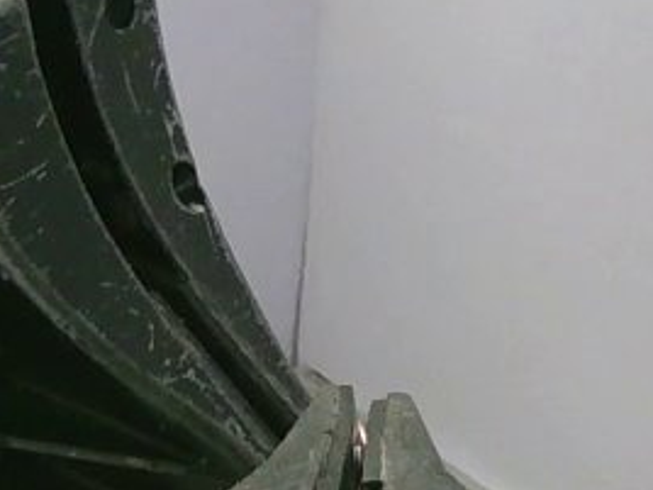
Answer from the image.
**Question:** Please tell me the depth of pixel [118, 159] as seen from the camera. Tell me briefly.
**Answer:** Looking through the camera, pixel [118, 159] is about 160 millimetres away.

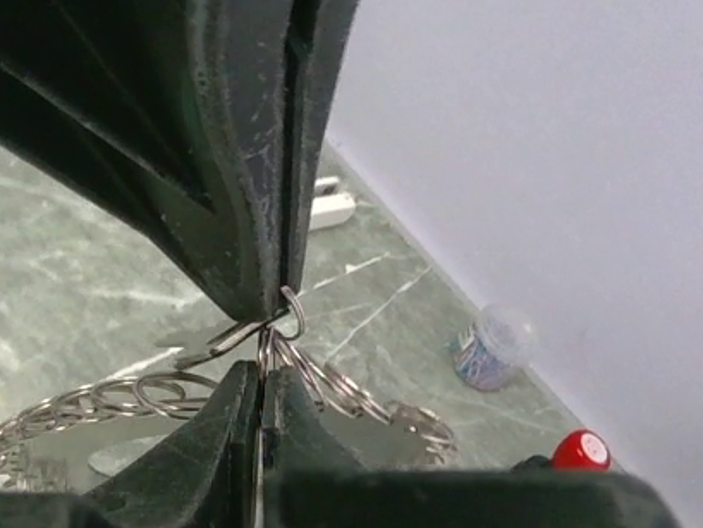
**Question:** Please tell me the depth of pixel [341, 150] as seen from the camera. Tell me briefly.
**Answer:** Looking through the camera, pixel [341, 150] is about 746 millimetres away.

